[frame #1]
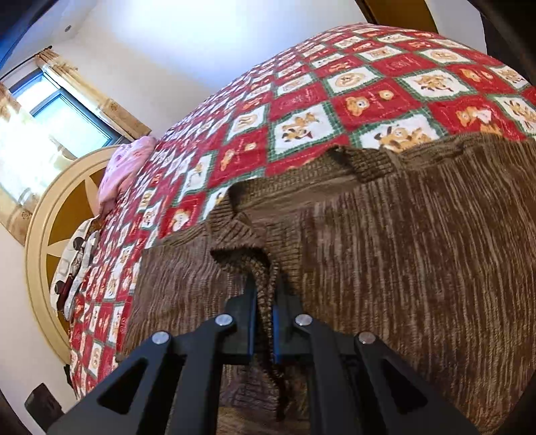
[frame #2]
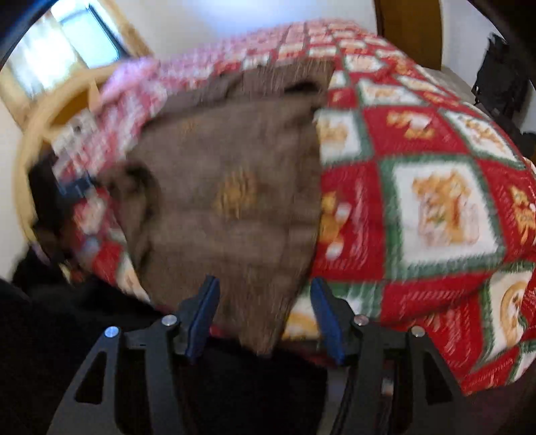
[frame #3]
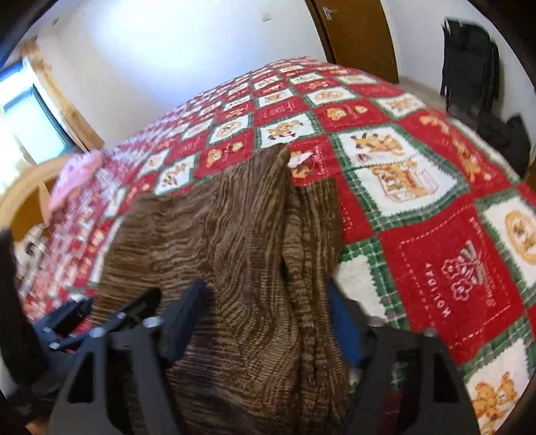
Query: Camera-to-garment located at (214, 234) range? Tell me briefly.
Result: Maybe 0.138 metres.
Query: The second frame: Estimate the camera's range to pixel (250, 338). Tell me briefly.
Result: It's about 0.122 metres away.
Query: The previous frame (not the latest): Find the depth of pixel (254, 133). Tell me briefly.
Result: 0.242 metres from the camera.
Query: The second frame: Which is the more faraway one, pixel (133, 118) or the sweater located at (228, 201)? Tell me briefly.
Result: Pixel (133, 118), I'd say.
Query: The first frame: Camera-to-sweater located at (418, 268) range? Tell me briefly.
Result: Estimated at 0.080 metres.
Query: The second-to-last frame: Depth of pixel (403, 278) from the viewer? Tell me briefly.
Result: Roughly 0.100 metres.
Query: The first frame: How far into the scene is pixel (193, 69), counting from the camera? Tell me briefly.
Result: I'd estimate 1.500 metres.
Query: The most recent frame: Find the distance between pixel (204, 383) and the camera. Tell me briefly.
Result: Maybe 0.082 metres.
